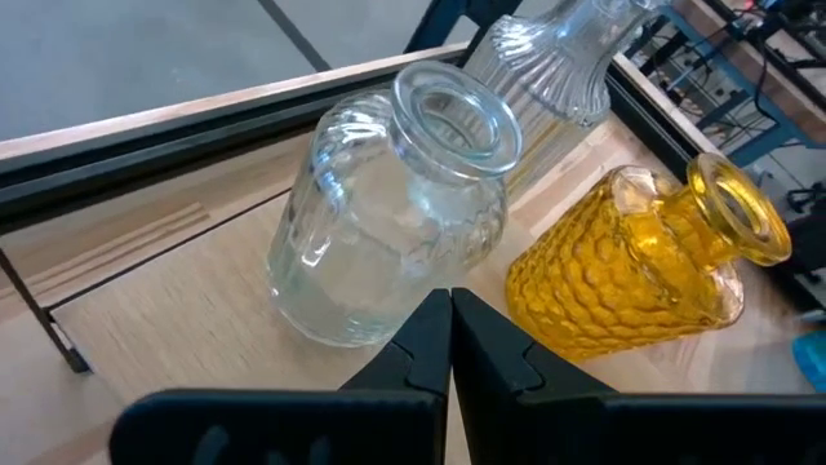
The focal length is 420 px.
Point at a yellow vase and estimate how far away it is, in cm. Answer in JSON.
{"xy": [624, 283], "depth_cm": 15.3}
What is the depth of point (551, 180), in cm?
37.0
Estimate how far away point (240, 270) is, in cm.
15.7
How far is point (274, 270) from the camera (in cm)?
15.1
